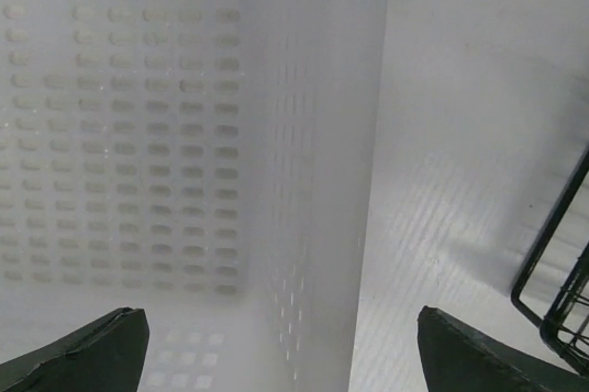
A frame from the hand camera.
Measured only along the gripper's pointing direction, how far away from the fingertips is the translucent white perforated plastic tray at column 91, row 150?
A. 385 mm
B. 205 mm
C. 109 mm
C
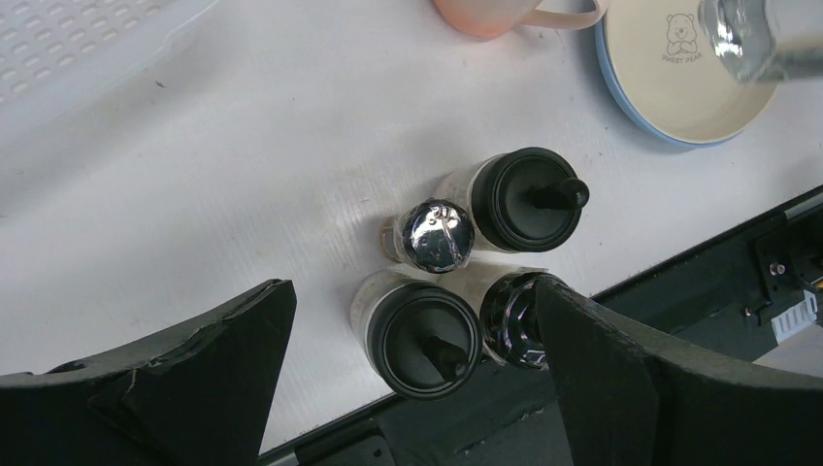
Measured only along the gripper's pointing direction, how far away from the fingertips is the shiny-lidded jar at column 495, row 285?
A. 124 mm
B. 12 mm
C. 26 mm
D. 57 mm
D
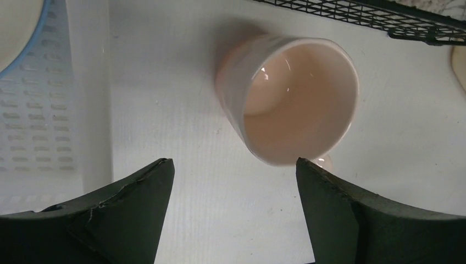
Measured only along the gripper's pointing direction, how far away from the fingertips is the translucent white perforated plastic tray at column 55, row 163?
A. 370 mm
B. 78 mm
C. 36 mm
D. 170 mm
C
